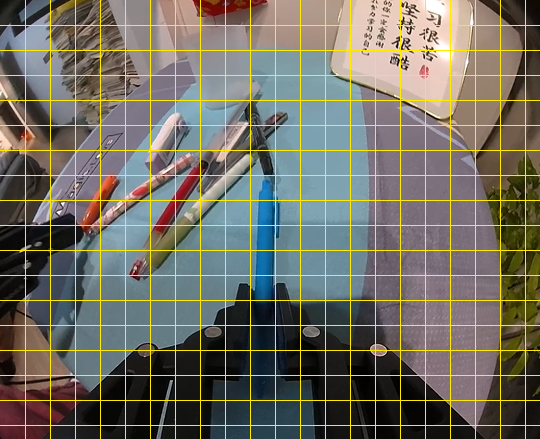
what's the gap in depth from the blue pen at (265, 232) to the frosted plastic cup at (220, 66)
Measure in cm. 5.8 cm
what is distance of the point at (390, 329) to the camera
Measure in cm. 10.7 cm
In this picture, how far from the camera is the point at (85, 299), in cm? 12.7 cm
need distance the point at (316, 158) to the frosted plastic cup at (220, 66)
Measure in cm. 15.0 cm
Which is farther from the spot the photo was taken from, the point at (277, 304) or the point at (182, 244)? the point at (182, 244)
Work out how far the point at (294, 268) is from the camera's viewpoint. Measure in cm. 13.4 cm
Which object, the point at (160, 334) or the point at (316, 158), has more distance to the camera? the point at (316, 158)
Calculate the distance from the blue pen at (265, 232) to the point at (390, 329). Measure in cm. 10.1 cm
